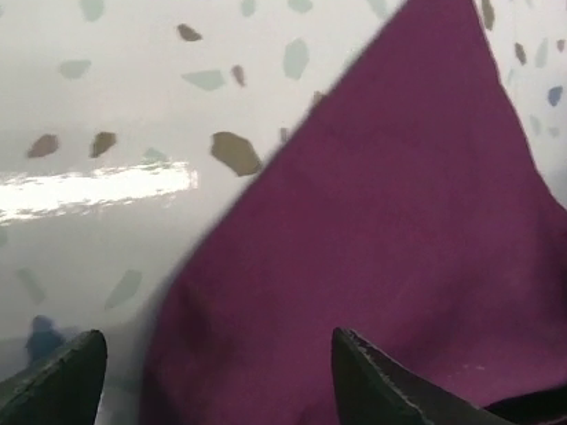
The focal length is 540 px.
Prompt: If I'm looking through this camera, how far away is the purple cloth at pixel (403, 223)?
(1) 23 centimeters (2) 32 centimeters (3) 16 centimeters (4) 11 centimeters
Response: 1

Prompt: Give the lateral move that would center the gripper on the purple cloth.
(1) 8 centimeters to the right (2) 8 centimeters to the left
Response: 1

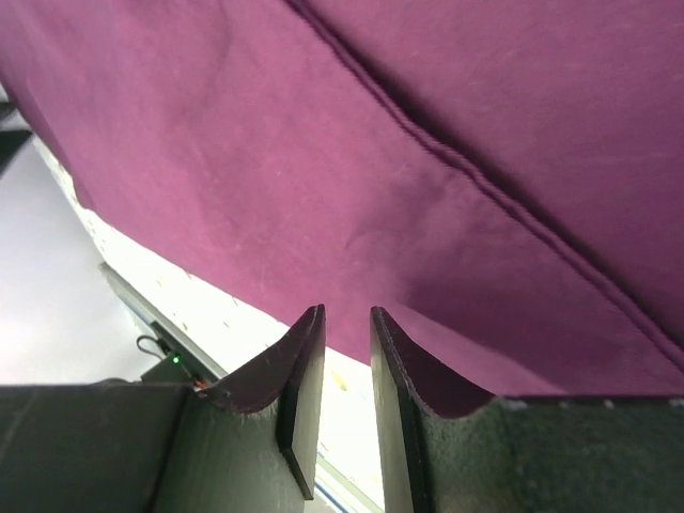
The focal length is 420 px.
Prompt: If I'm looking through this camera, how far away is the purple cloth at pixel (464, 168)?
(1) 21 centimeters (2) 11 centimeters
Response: 2

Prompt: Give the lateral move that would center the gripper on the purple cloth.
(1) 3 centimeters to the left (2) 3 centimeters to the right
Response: 2

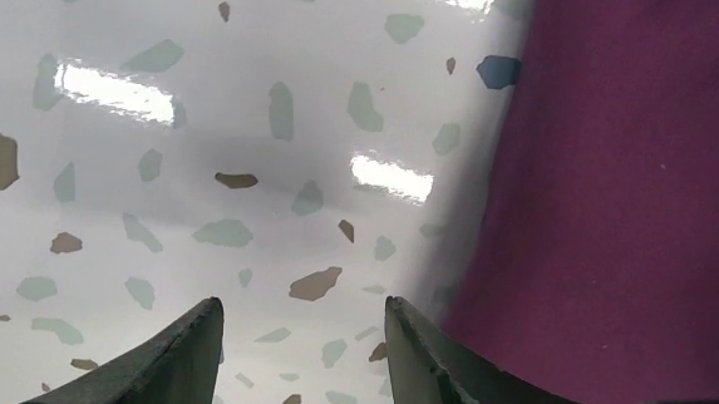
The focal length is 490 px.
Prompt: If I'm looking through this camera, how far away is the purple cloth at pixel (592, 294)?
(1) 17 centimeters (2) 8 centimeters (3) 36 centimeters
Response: 1

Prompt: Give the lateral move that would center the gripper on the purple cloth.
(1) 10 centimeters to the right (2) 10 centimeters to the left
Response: 1

